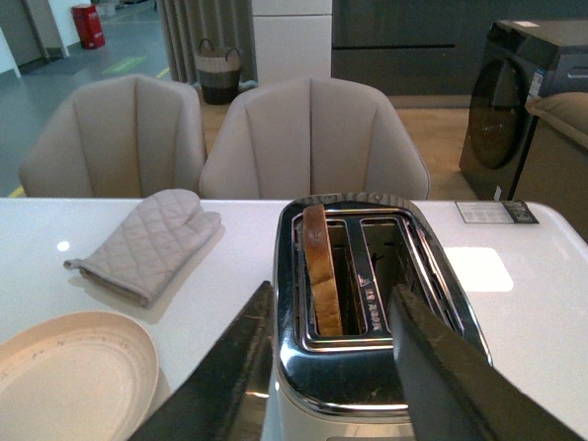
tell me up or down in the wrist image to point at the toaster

down

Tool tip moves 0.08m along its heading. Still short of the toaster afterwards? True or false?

true

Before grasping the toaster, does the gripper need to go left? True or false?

false

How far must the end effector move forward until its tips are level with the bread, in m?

0.160m

